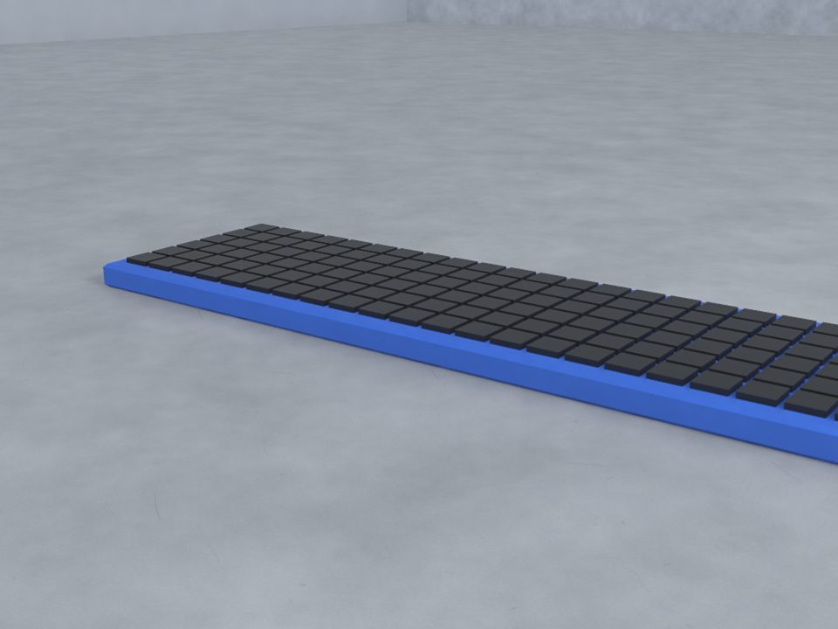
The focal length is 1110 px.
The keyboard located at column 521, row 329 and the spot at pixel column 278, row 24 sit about 311 cm from each other.
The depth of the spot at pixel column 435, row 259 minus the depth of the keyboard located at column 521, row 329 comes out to 12 cm.
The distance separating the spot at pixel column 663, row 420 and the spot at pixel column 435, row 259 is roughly 22 cm.
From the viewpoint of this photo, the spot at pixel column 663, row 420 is 45 cm away.
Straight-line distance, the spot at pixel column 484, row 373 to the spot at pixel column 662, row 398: 9 cm.
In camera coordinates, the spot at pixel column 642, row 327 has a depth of 51 cm.
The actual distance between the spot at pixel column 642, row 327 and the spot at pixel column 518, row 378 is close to 7 cm.
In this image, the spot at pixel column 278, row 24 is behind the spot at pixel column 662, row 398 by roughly 301 cm.
